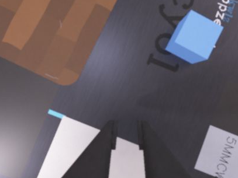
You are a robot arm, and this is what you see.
Along the approach vector, what's the offset from the TCP to the cube located at <194, 38>?
20 millimetres

State the up/down offset of the cube located at <194, 38> from the gripper's pointing line in the tool frame.
up: 52 millimetres

Lateral shift needed to align the end effector with the cube located at <194, 38>?
right: 44 millimetres

